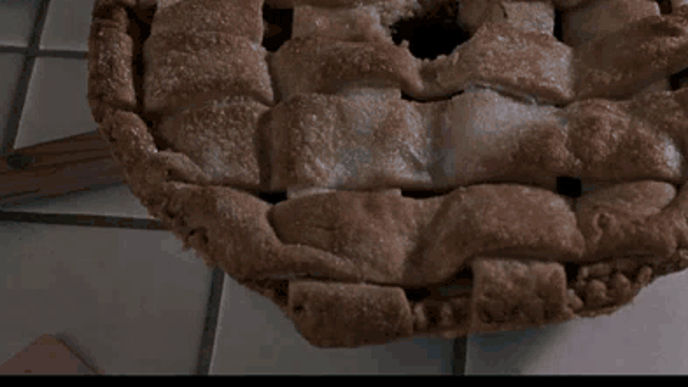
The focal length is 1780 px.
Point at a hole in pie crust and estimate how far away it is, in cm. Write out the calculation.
Position in the image: (431, 32)
Edge pixels: (393, 41), (463, 27)
Size in the image = sqrt((463 - 393)^2 + (41 - 27)^2) = 71 px
True size: about 2.6 cm
Depth = focal length * true size / size in the image = 1780 * 2.6 / 71 = 65.2 cm
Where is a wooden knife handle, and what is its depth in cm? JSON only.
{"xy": [11, 177], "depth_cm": 69.1}
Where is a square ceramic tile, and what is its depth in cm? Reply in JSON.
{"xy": [90, 298], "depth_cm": 68.8}
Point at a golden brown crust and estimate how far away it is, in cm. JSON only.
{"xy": [482, 109], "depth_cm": 60.5}
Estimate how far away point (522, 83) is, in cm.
61.1
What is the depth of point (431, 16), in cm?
64.4
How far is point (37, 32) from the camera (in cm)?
75.8
